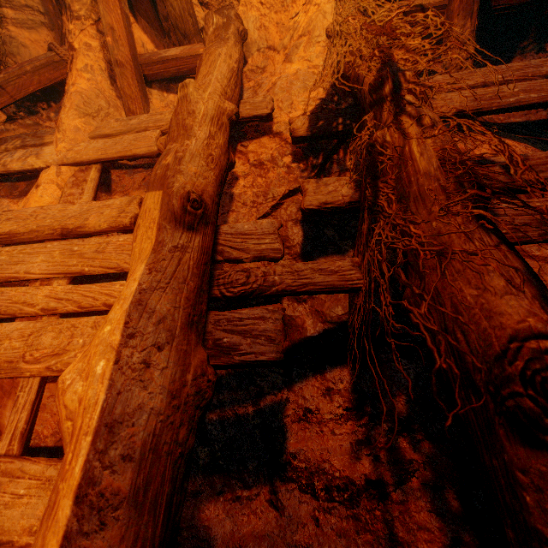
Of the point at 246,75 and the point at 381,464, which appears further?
the point at 246,75

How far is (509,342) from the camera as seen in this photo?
625 millimetres

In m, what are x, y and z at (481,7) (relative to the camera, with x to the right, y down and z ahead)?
(1.58, -2.03, 2.09)

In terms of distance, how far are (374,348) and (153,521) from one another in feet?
3.23

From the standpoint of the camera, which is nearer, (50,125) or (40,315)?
(40,315)

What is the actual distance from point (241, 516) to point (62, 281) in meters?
1.44

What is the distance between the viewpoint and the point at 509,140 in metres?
1.79

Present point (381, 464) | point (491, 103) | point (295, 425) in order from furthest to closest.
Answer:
1. point (491, 103)
2. point (295, 425)
3. point (381, 464)

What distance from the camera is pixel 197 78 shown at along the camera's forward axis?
1950 mm

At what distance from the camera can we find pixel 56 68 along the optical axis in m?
2.29

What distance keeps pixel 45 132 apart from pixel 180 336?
253cm

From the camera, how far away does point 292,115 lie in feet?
6.84

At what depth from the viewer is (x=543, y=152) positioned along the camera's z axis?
1.45 m

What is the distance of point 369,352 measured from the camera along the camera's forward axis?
125 centimetres

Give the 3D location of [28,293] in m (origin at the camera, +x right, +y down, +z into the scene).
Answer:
(-1.25, 0.10, 1.39)

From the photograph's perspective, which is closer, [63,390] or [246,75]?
[63,390]

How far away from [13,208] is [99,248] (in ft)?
4.56

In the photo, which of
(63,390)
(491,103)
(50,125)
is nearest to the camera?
(63,390)

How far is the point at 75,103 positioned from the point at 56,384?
7.62 feet

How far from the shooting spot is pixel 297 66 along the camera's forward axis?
2.29m

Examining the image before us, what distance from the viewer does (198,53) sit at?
91.0 inches

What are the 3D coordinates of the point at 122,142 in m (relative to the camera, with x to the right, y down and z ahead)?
(-1.12, -0.97, 2.03)

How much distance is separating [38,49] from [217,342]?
335cm
